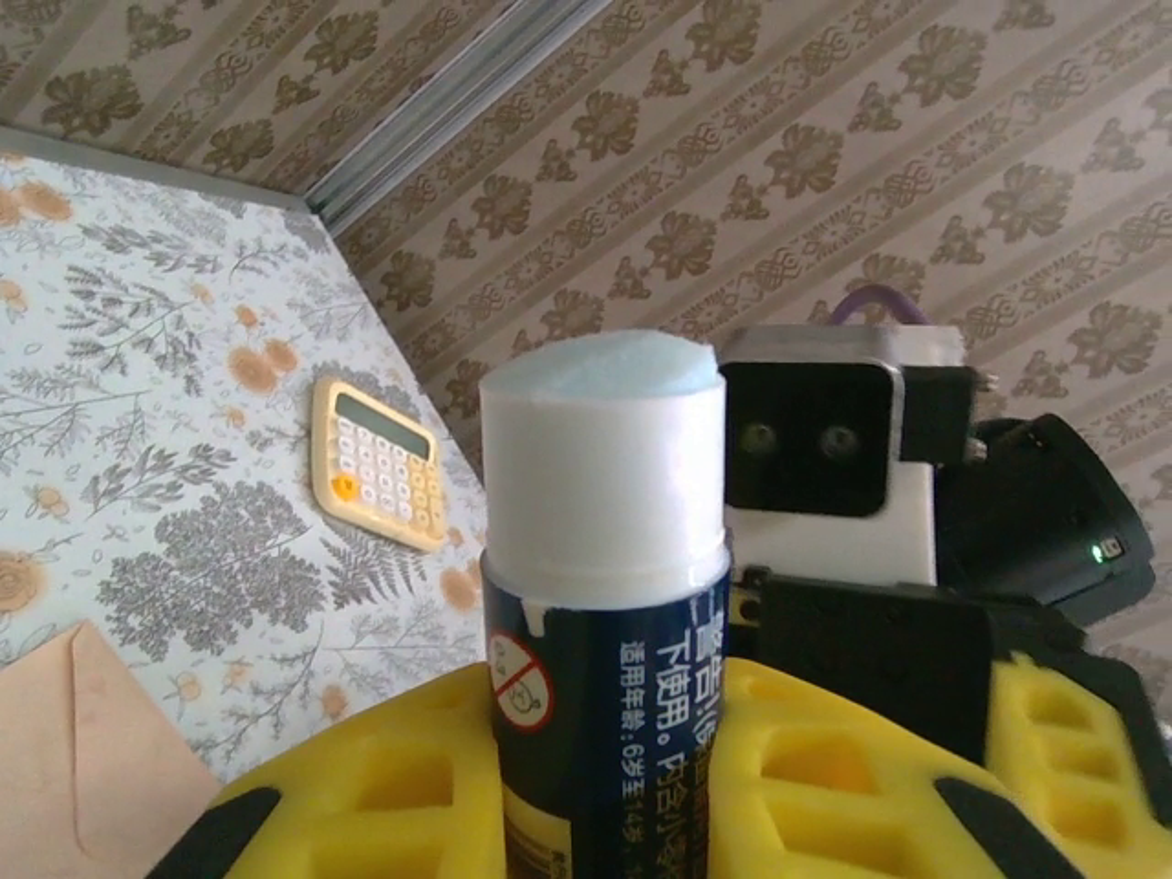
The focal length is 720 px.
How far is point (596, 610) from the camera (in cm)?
6.0
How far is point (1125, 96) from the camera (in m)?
0.586
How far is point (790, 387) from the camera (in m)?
0.160
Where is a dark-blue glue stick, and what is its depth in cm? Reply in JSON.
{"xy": [608, 550], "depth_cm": 6.0}
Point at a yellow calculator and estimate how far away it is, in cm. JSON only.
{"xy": [376, 462], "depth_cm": 56.0}
